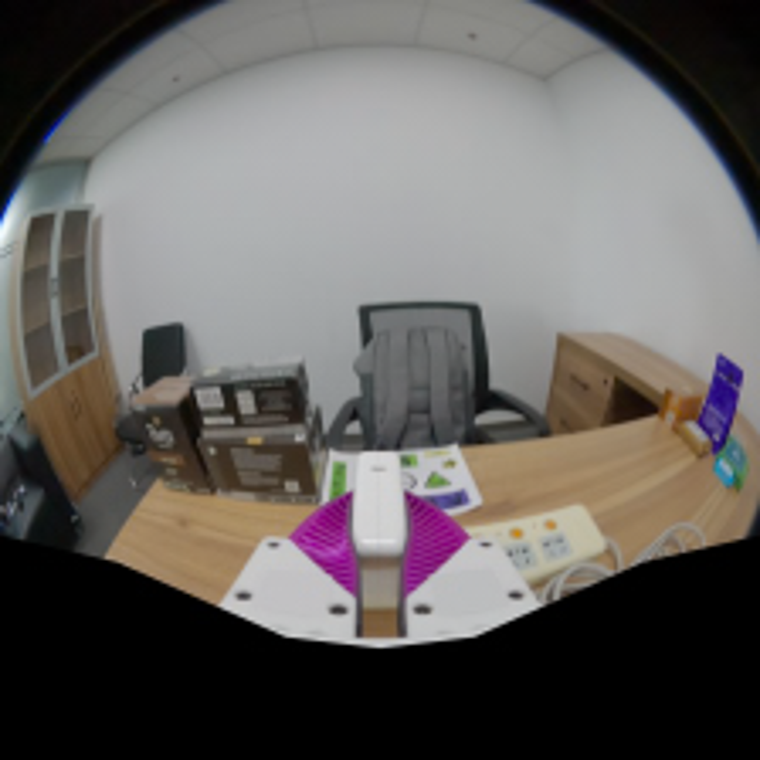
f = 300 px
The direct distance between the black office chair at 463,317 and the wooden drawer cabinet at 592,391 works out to 0.57 m.
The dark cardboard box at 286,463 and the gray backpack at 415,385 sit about 0.53 m from each other.
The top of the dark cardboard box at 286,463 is 0.10 m above the table.
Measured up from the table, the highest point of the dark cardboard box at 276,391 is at 0.16 m.
